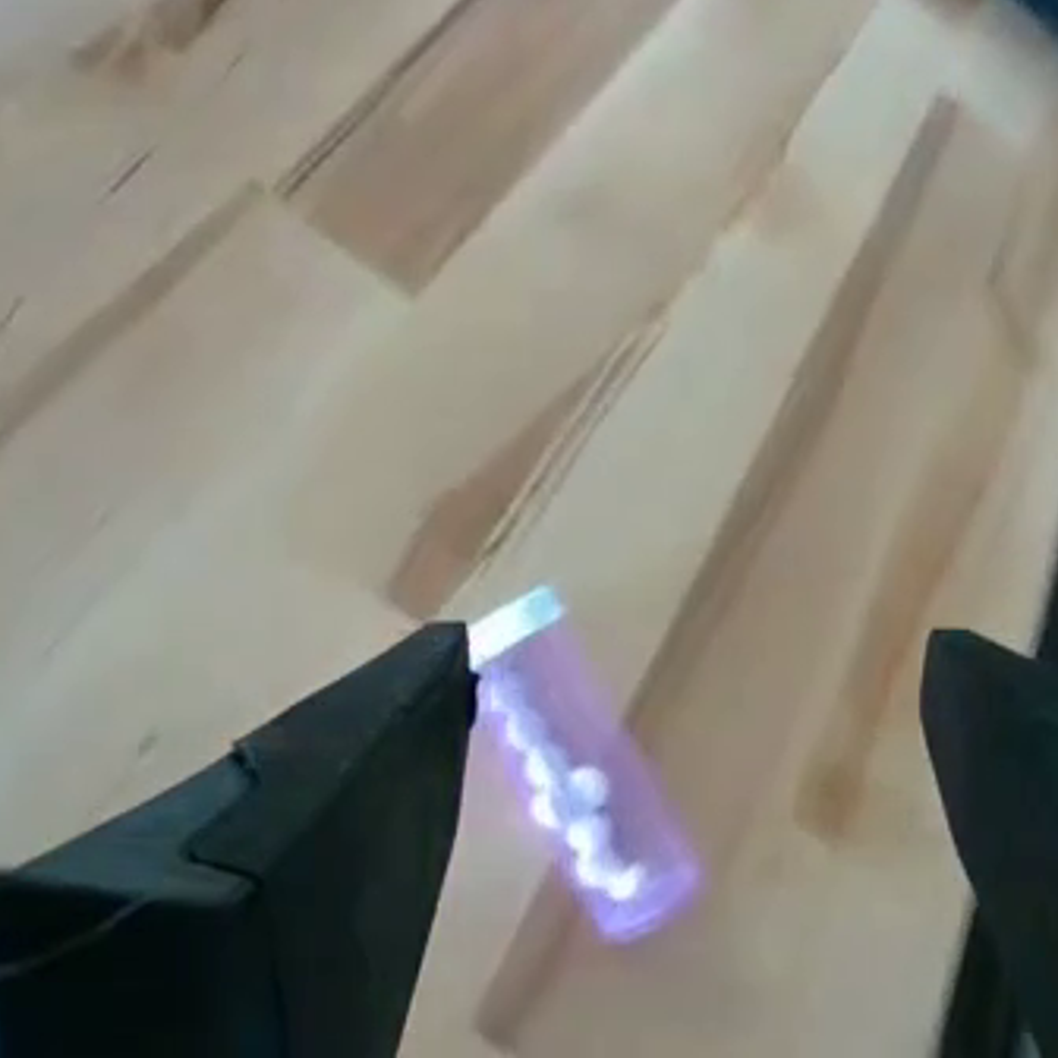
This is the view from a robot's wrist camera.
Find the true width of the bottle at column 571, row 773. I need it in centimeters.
Something like 2.5cm.

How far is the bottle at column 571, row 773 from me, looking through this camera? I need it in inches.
That's 7.5in.

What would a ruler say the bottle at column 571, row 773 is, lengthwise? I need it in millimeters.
67mm or so.

